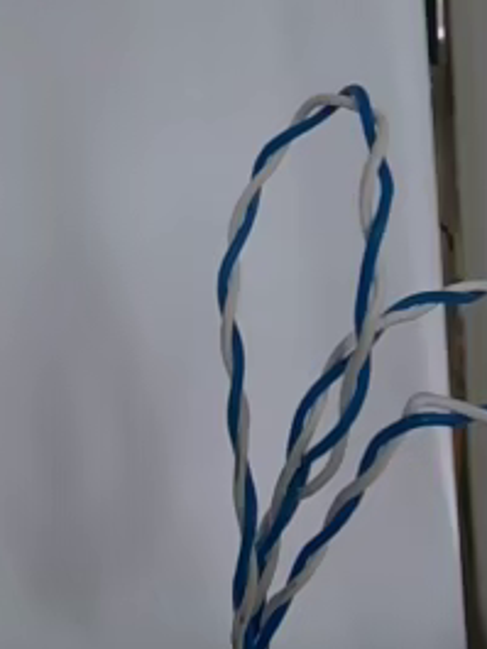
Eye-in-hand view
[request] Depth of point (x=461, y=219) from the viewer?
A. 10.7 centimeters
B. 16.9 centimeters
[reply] B
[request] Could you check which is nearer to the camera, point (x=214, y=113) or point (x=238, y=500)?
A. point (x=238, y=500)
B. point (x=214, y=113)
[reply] B
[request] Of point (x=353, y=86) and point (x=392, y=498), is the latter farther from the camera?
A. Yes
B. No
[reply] A
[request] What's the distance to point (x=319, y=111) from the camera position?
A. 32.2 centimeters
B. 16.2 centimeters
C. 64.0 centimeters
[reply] B
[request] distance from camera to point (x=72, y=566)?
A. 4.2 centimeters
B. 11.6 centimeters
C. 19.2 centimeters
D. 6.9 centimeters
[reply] C
